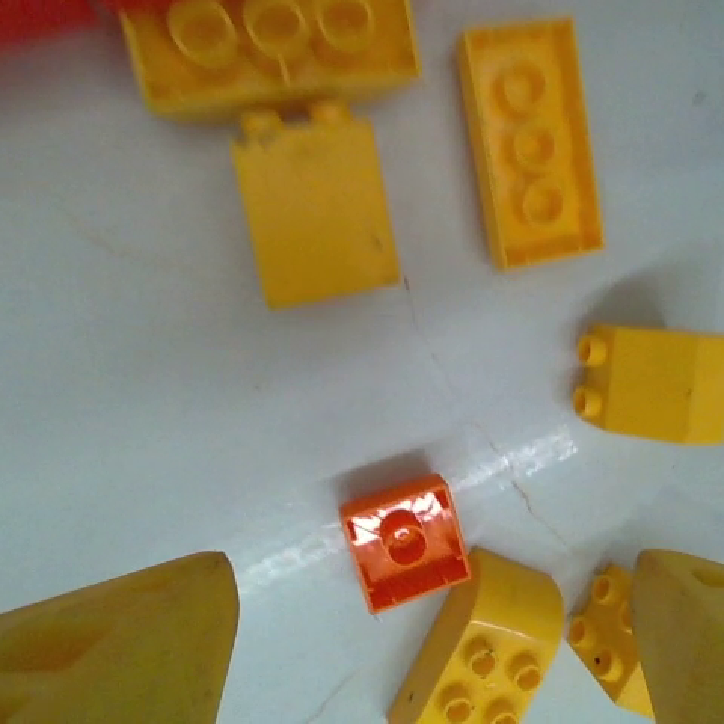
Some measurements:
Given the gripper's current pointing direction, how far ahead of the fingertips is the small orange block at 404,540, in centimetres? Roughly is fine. 6 centimetres forward.
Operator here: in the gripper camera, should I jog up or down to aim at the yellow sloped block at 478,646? Down, in the camera frame.
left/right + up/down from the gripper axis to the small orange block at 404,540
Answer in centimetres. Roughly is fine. It's 1 centimetre left and 5 centimetres down in the gripper's frame.
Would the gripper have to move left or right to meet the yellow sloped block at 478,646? Right, as far as I can tell.
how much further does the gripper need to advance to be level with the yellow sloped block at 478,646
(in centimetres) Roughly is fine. Estimated 5 centimetres.
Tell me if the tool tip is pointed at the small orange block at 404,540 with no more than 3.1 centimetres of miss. No
